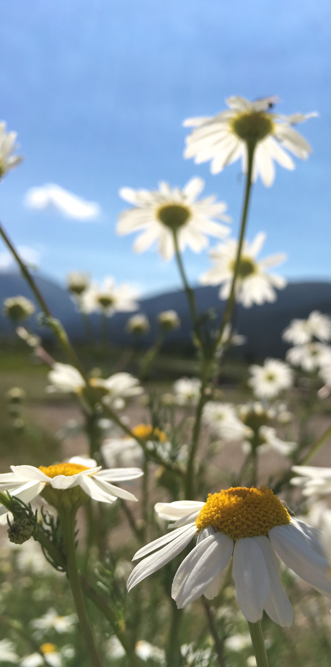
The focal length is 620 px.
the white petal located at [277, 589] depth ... 0.076 meters
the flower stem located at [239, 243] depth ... 0.131 meters
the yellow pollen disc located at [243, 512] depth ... 0.082 meters
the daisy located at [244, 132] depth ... 0.135 meters
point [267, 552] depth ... 0.079 meters
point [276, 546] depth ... 0.079 meters
